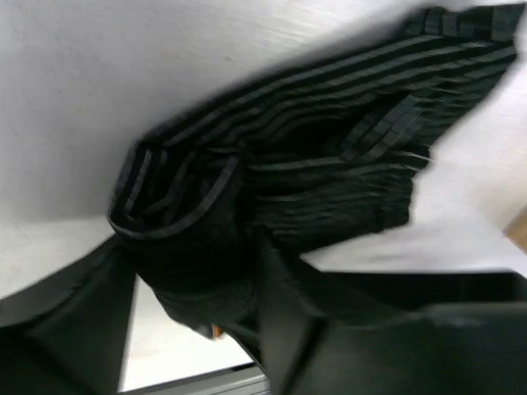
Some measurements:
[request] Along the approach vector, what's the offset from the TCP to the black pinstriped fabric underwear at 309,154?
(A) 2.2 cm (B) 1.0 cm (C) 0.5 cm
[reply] (A)
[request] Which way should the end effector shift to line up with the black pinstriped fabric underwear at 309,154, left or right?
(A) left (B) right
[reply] (B)
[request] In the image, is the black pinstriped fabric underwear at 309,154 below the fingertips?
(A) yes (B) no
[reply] (B)
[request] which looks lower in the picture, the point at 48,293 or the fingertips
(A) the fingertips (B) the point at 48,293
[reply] (B)
